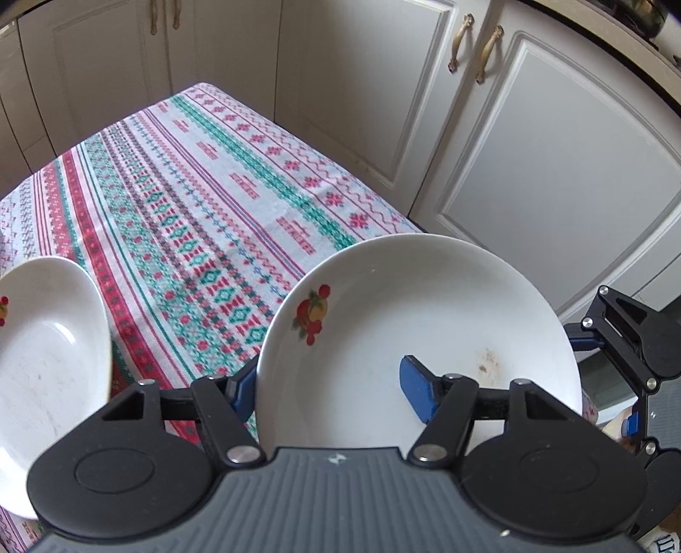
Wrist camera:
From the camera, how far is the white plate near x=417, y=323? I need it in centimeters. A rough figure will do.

17 centimeters

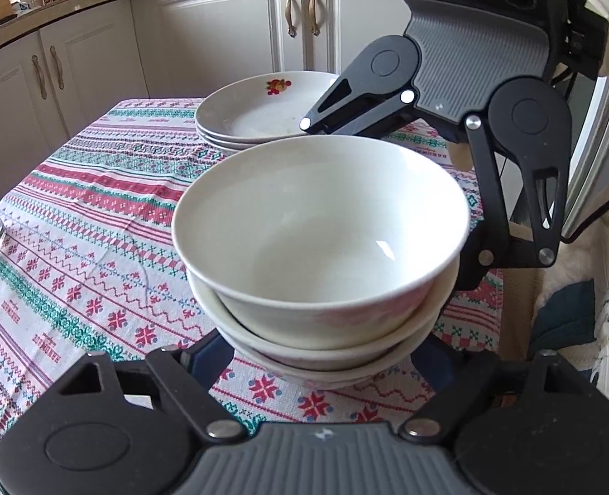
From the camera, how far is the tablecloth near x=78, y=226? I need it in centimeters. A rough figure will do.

28 centimeters

